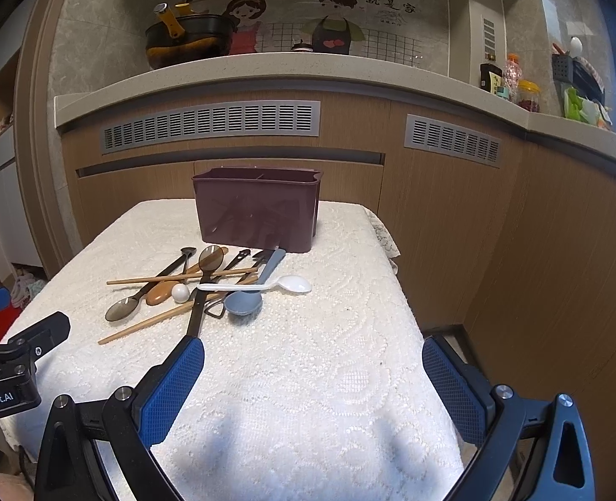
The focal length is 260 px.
Which of the spot at <193, 460> or the spot at <215, 61> is the shorter distance from the camera? -> I'd say the spot at <193, 460>.
Find the depth of the spot at <448, 102>. A rough figure will do. -> 465 mm, roughly.
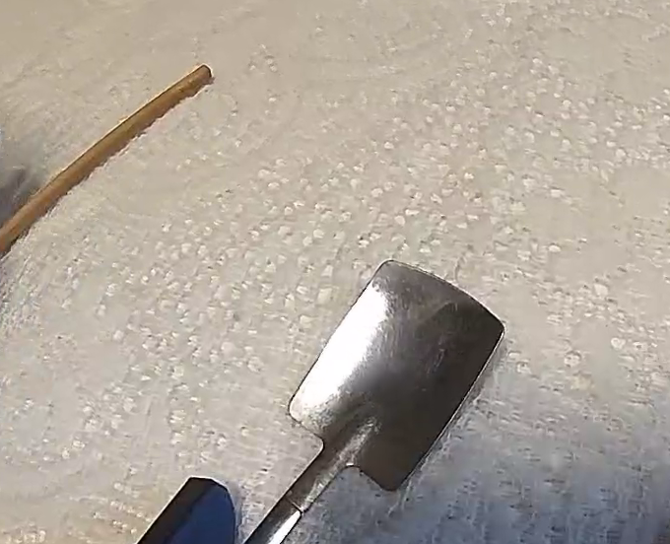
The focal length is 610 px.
Which of the spot at <668, 72> or the spot at <239, 343> is the shorter distance from the camera? -> I'd say the spot at <239, 343>.
Find the depth of the spot at <368, 278>. A rough figure will do. -> 143 mm, roughly.
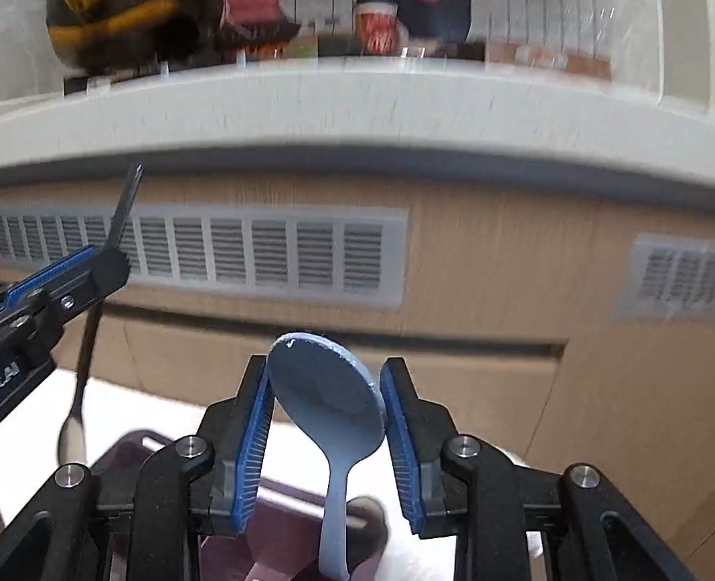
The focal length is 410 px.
Which of the spot at <330, 75> or the spot at <547, 409> is the shorter distance from the camera? -> I'd say the spot at <330, 75>.
Find the depth of the spot at <184, 181>. A rough figure will do. -> 314 mm, roughly.
